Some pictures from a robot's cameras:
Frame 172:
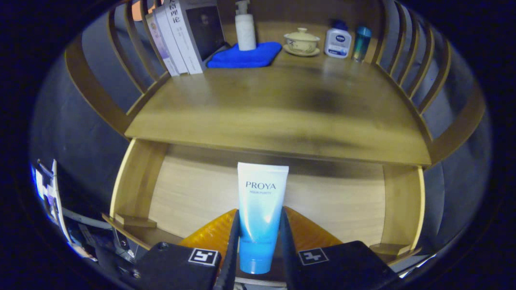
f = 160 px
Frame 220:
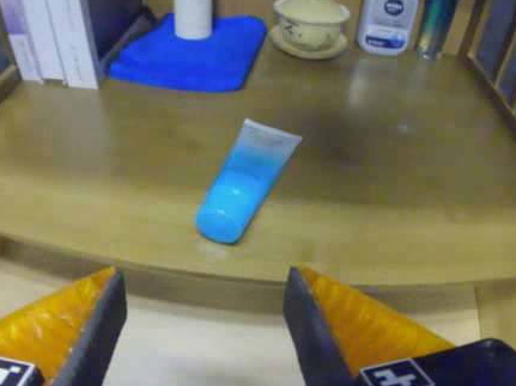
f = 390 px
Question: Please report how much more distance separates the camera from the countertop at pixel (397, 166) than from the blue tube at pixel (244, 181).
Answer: approximately 2.1 in

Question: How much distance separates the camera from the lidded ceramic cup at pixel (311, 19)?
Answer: approximately 13.4 in

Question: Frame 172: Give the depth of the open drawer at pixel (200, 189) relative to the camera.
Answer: approximately 10.7 in

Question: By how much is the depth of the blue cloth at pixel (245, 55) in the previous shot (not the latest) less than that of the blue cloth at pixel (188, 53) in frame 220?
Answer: 3.1 in

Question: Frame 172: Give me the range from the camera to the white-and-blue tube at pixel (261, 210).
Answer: approximately 4.6 in

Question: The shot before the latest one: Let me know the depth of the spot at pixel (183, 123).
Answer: approximately 8.2 in

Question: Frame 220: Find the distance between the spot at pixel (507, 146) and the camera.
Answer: approximately 12.2 in

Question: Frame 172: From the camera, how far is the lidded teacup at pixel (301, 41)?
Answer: approximately 9.7 in

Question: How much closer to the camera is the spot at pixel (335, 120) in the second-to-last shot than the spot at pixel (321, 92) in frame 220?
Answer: 6.8 in

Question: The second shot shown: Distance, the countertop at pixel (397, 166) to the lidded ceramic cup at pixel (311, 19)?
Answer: approximately 7.4 in

